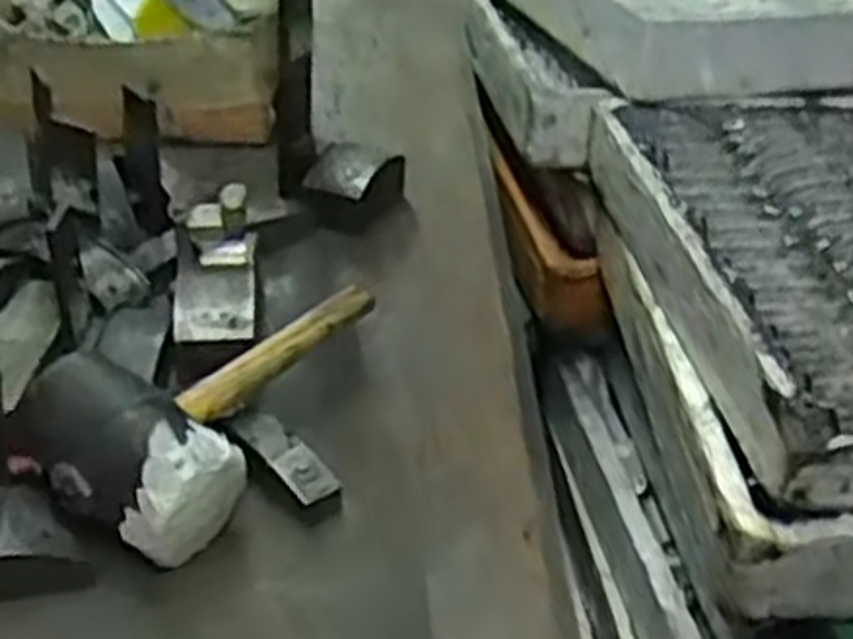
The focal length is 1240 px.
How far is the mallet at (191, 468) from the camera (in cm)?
72.7
